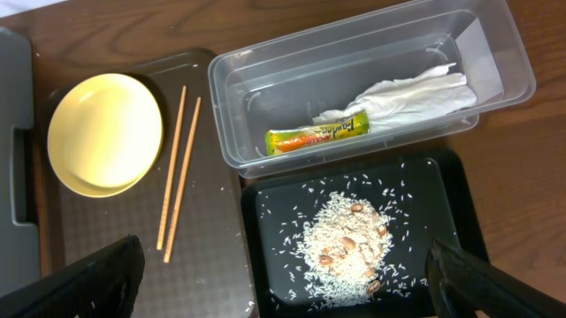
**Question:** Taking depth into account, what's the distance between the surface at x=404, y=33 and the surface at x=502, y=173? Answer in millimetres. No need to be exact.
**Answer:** 216

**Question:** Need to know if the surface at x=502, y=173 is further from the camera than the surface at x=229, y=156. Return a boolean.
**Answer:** True

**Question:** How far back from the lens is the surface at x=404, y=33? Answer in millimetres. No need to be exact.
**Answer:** 353

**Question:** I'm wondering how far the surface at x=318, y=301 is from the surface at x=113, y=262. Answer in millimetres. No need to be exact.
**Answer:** 337

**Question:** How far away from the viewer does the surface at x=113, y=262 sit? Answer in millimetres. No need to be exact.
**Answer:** 79

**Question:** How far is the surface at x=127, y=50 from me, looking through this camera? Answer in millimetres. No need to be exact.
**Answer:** 456

